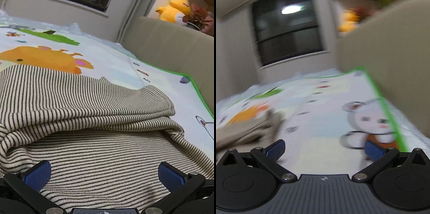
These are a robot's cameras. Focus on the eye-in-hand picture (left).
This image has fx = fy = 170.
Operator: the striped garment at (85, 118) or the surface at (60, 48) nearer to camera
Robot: striped garment at (85, 118)
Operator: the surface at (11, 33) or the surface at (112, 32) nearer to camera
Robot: surface at (11, 33)
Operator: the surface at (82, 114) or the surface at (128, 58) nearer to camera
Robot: surface at (82, 114)
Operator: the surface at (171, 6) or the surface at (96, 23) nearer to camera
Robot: surface at (171, 6)
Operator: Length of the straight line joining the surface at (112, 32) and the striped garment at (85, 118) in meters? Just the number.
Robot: 2.182
